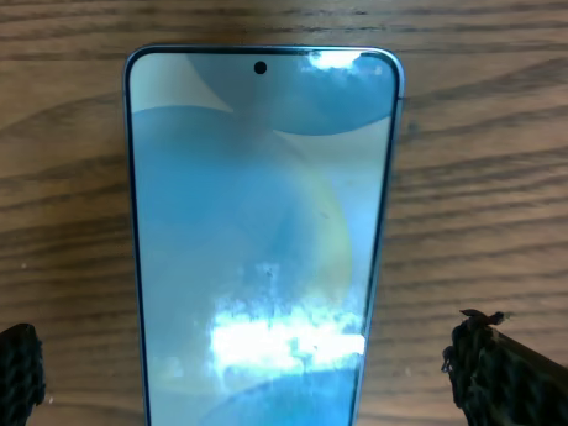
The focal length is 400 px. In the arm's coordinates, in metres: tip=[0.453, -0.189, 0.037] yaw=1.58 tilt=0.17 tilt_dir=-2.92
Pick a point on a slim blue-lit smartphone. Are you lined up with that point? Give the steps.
Slim blue-lit smartphone: pixel (258, 229)
Spot straight below the gripper: (235, 283)
Error right in the image ≈ 0.006 m
Error up in the image ≈ 0.018 m
Image right, in the arm's axes = (cos(yaw), sin(yaw)) = (cos(1.58), sin(1.58)) = (-0.009, 1.000)
Image up, in the arm's axes = (-sin(yaw), cos(yaw)) = (-1.000, -0.009)
Move = error right × image right + error up × image up = 0.006 × (-0.009, 1.000) + 0.018 × (-1.000, -0.009) = (-0.018, 0.006) m
Target = tip + move = (0.453, -0.189) + (-0.018, 0.006) = (0.435, -0.183) m
Length of the move = √((-0.018)² + 0.006²) = 0.019 m
Lined up (within 0.02 m)? 0.019 < 0.02, so yes
